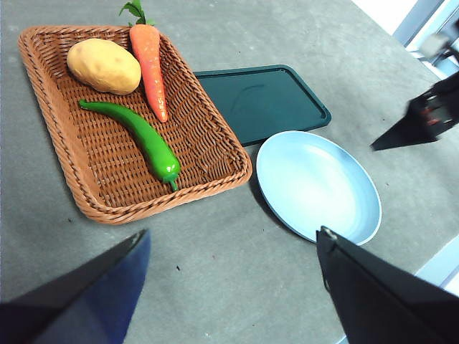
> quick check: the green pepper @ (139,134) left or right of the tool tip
Left
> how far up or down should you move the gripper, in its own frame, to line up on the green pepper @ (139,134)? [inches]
Down by 1.0 in
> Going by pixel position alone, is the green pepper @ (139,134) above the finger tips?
Yes
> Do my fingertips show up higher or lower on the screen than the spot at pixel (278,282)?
Higher
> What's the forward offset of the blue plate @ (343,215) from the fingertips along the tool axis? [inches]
12.3 in
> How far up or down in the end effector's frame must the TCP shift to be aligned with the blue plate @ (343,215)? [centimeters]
Down by 15.5 cm
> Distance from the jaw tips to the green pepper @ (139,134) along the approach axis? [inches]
10.9 in
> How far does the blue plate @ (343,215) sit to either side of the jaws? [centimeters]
Right by 16.0 cm
